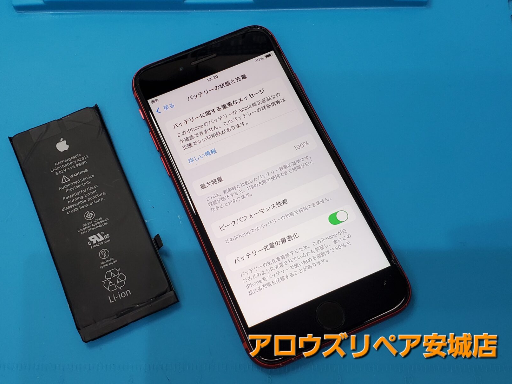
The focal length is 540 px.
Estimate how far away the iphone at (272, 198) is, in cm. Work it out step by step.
Edges: (206, 42), (339, 335)
Actual span across the line of sight ≈ 13.1 cm
Apparent span = √((339 − 206)² + (335 − 42)²) = 322 px
Distance = focal length × actual span ÷ apparent span = 540 × 13.1 ÷ 322 = 22.0 cm
